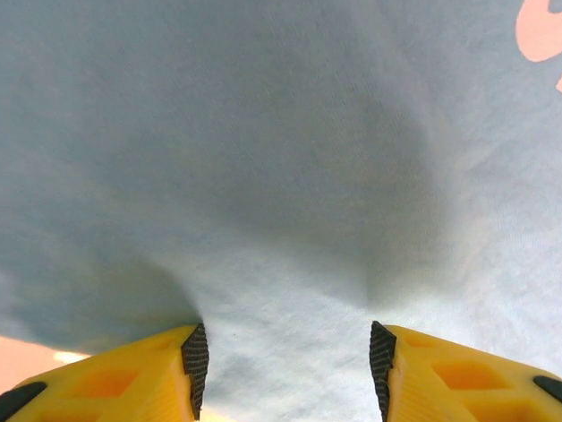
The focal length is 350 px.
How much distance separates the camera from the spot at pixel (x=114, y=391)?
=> 0.070 m.
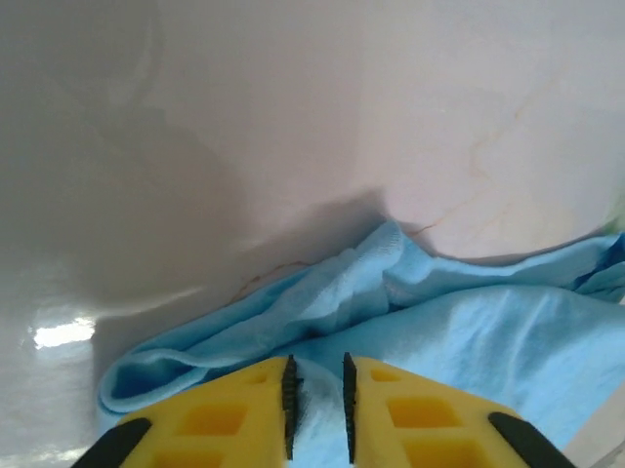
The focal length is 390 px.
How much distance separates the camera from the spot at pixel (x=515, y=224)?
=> 0.166 m.
